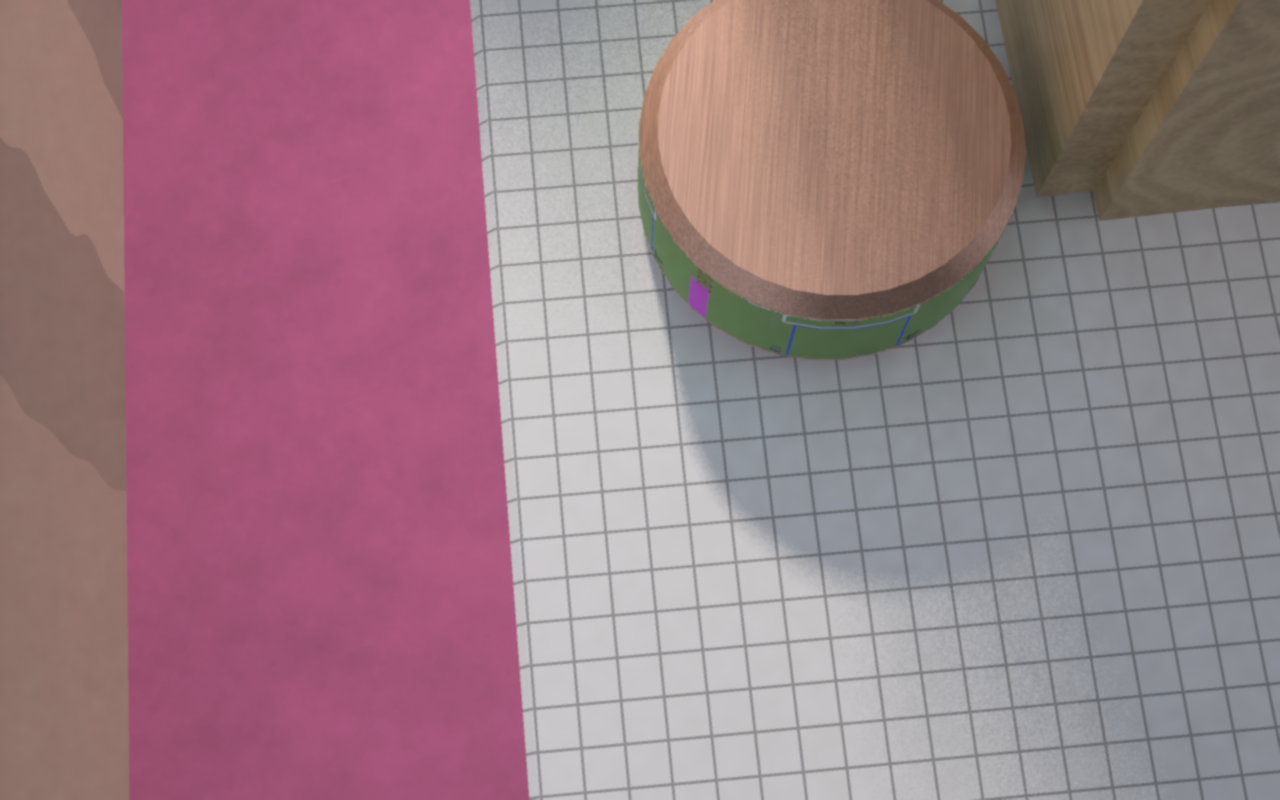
**please estimate depth for the point at (1042, 178)
A. 12 cm B. 23 cm C. 42 cm D. 78 cm**
C

**please estimate depth for the can at pixel (827, 169)
A. 65 cm B. 39 cm**
B

**please estimate depth for the point at (994, 21)
A. 92 cm B. 21 cm C. 44 cm**
C

**please estimate depth for the point at (1140, 58)
A. 36 cm B. 18 cm**
A

**please estimate depth for the point at (484, 251)
A. 97 cm B. 68 cm C. 196 cm D. 138 cm**
D

**please estimate depth for the point at (121, 425)
A. 132 cm B. 77 cm**
A

**how far away is the point at (121, 425) from the can at pixel (827, 169)
A. 211 cm B. 102 cm C. 909 cm D. 438 cm**
B

